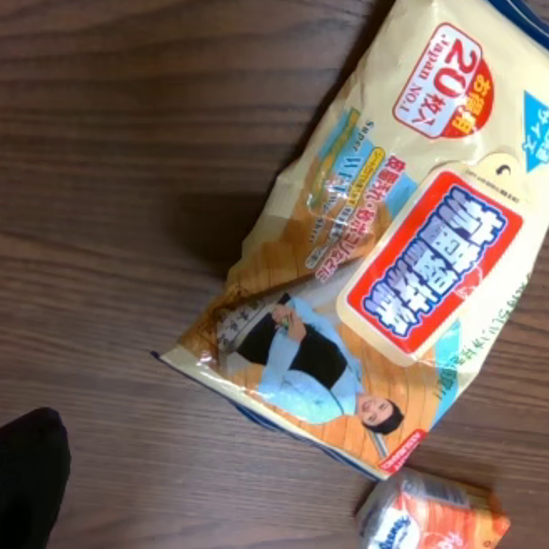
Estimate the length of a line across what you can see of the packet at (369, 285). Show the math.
Actual span ≈ 19.9 cm
Edge pixels: (276, 429), (542, 22)
Apparent span = sqrt((542 - 276)^2 + (429 - 22)^2) = 486 px
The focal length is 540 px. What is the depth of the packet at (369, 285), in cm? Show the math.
Distance = focal length * actual span / apparent span = 540 * 19.9 / 486 = 22.1 cm
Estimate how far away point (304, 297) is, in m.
0.232
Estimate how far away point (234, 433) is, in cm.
29.6
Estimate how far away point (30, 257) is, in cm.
25.0
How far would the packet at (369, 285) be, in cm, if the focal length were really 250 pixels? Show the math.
Distance = focal length * actual span / apparent span = 250 * 19.9 / 486 = 10.2 cm
